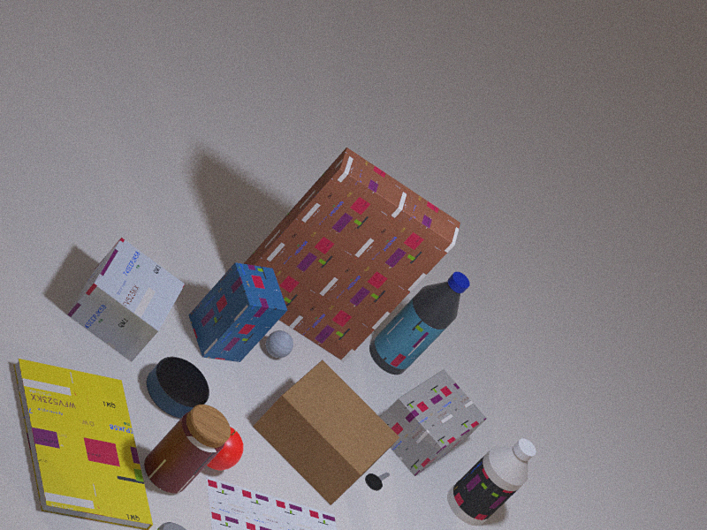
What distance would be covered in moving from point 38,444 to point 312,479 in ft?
1.48

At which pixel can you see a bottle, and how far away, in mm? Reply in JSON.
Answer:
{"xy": [418, 324], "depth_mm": 4550}

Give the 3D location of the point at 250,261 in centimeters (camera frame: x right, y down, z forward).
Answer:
(-14.9, -0.4, 452.6)

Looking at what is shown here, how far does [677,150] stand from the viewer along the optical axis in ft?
17.94

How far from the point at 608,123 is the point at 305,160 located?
2.527 feet

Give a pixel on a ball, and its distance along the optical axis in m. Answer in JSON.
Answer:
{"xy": [279, 344], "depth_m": 4.460}

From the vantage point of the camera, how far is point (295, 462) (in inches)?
171.43

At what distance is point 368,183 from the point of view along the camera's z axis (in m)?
4.38

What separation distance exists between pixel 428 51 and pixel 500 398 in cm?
74.1

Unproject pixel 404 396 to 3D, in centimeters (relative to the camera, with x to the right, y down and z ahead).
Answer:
(7.3, 18.8, 448.3)

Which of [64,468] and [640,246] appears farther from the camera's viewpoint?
[640,246]

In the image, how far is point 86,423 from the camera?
13.632 feet

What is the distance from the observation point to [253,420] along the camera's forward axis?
172.20 inches

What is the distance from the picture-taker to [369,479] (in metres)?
4.43

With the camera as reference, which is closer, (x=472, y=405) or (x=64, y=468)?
(x=64, y=468)

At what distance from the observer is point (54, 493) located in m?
4.04

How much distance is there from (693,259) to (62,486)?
1.58 meters

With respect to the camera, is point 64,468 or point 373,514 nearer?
point 64,468

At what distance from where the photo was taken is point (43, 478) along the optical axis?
404.5 cm
